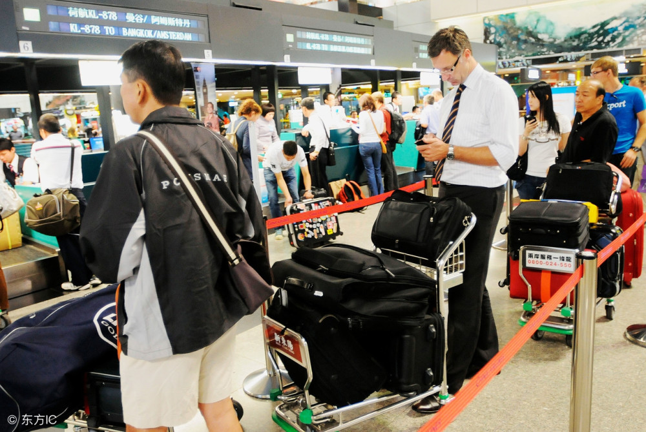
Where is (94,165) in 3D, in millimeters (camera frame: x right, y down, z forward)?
(-2831, -629, 6402)

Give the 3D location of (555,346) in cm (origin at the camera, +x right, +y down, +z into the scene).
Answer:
(145, 82, 323)

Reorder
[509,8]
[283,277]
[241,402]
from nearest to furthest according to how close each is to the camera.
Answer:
[283,277] → [241,402] → [509,8]

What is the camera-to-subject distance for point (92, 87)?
40.0ft

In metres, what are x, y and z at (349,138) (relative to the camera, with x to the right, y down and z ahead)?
(0.46, -1.34, 8.88)

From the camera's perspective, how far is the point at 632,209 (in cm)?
403

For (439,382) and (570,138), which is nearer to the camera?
(439,382)

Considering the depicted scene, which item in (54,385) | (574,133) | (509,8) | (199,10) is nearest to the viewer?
(54,385)

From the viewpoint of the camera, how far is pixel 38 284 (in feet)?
16.4

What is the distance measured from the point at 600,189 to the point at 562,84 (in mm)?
13415

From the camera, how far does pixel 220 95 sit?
1528cm

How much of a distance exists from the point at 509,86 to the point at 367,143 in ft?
19.1

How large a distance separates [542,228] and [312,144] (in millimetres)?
4815

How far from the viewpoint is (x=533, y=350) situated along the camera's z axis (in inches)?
126

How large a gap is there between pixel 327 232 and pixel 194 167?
441 centimetres

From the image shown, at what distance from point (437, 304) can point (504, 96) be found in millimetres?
1018

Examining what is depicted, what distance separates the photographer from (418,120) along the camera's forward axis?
35.0 feet

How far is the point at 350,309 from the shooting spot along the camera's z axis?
2.05 m

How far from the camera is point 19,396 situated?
1813mm

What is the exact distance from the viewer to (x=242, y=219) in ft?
5.31

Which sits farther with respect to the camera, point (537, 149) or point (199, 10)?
point (199, 10)

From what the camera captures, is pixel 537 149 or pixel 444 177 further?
pixel 537 149

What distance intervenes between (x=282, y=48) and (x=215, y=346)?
621 cm
